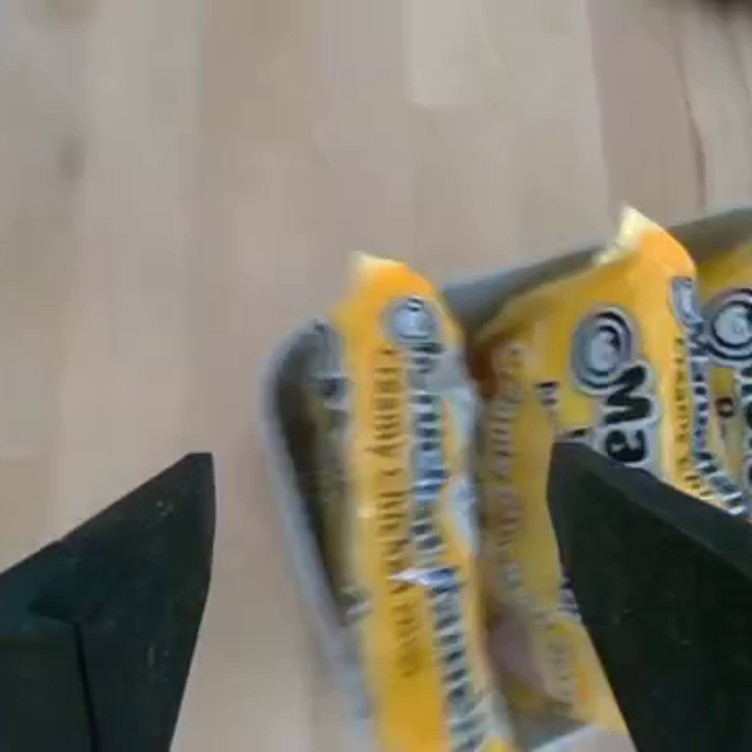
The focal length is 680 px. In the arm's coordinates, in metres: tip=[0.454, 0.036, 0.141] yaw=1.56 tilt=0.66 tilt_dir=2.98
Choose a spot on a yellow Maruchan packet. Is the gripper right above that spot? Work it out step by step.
Yellow Maruchan packet: at (397, 404)
Going straight down, the gripper lands at: (286, 544)
Gap right in the picture ≈ 0.018 m
Gap up in the picture ≈ 0.028 m
Picture right, in the arm's axes = (cos(yaw), sin(yaw)) = (cos(1.56), sin(1.56)) = (0.011, 1.000)
Picture up, in the arm's axes = (-sin(yaw), cos(yaw)) = (-1.000, 0.011)
Move = gap right × picture right + gap up × picture up = 0.018 × (0.011, 1.000) + 0.028 × (-1.000, 0.011) = (-0.028, 0.018) m
New position = tip + move = (0.454, 0.036) + (-0.028, 0.018) = (0.426, 0.054) m
Length of the move = √((-0.028)² + 0.018²) = 0.033 m
Lined up (within 0.02 m)? 0.033 ≥ 0.02, so no
